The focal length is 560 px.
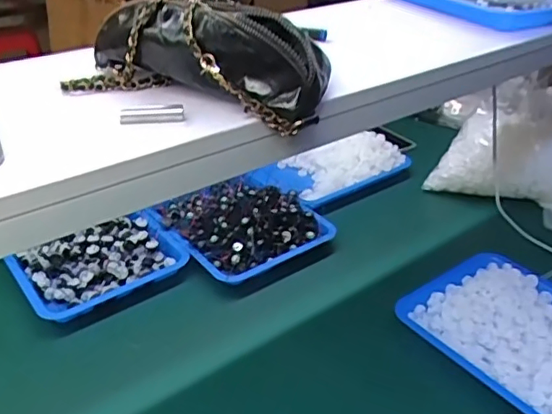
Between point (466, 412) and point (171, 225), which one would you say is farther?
point (171, 225)

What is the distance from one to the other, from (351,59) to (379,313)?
488mm

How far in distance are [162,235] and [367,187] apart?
0.413 m

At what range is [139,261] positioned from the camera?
962 mm

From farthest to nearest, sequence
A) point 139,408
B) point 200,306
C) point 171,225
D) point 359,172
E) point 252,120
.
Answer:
point 359,172 → point 171,225 → point 200,306 → point 139,408 → point 252,120

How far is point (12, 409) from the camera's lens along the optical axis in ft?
2.600

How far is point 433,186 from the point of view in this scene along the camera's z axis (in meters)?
1.123

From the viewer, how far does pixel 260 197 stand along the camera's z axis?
3.321 ft

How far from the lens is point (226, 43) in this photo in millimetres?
469

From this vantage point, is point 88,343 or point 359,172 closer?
point 88,343

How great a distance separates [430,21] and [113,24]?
0.446 m

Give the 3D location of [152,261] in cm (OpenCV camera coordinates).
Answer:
(-21.3, 9.3, 97.1)

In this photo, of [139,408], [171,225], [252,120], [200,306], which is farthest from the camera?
[171,225]

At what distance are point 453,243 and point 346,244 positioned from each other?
19.6cm

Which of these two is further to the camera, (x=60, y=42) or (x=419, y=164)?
(x=60, y=42)

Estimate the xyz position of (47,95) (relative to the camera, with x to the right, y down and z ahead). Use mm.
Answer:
(-221, -108, 544)

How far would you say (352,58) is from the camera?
105.6cm

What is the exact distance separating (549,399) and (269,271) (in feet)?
1.484

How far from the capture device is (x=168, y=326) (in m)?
0.880

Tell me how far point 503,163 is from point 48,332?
2.780ft

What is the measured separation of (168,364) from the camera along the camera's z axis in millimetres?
859

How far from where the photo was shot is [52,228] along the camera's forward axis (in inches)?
17.41

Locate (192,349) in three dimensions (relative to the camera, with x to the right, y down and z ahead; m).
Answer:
(-0.130, 0.222, 0.880)
